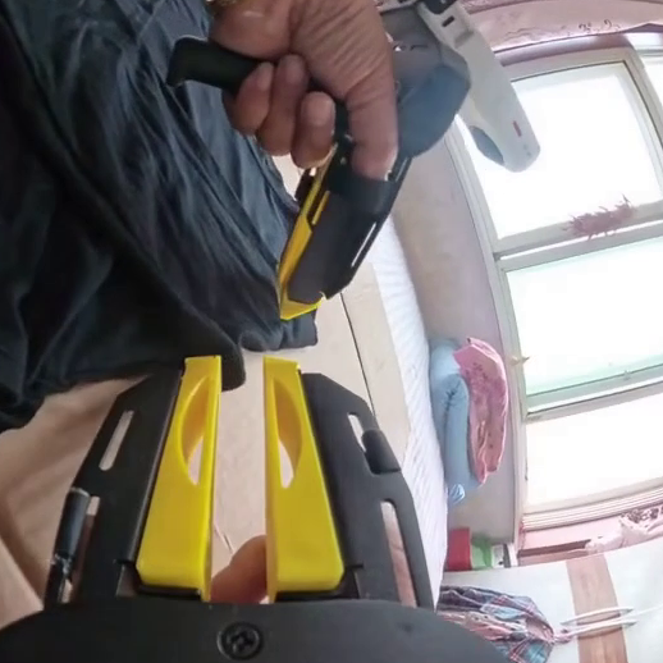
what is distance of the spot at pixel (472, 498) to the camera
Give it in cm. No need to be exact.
273 cm

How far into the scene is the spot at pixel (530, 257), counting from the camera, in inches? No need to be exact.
101 in

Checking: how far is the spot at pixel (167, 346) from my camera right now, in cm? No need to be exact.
20 cm

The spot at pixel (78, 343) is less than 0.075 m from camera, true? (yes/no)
no

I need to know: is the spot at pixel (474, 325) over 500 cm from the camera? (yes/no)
no

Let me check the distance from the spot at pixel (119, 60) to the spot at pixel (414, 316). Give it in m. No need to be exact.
1.80 m

